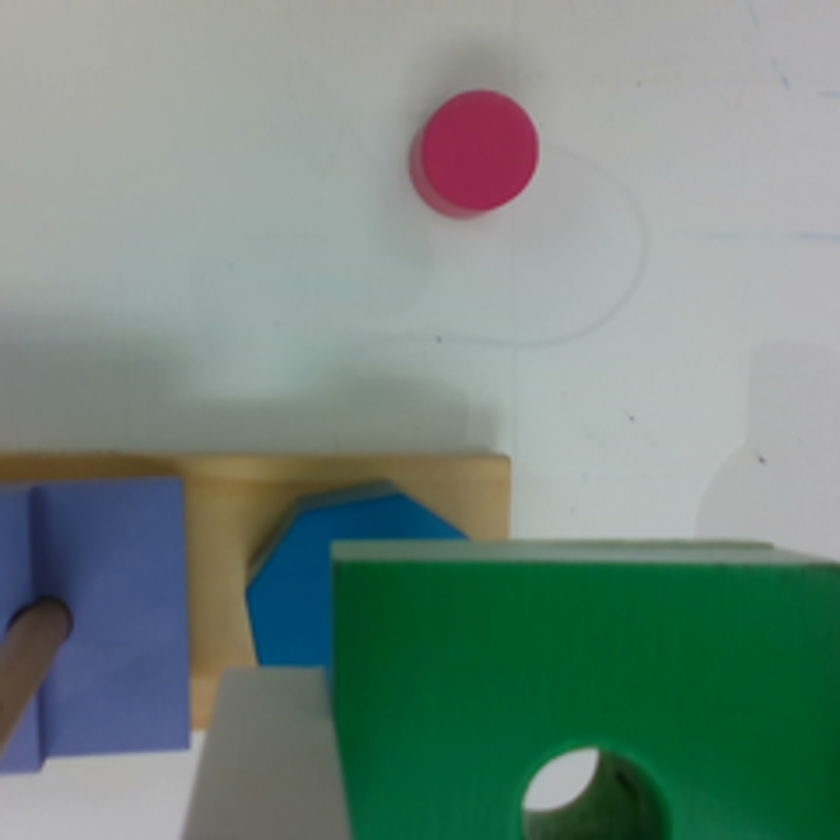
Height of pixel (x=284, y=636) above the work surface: 5 cm.
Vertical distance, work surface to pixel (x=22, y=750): 6 cm.
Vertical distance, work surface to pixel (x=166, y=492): 5 cm.
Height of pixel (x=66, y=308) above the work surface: 0 cm.
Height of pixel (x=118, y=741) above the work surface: 4 cm.
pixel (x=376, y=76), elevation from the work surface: 0 cm.
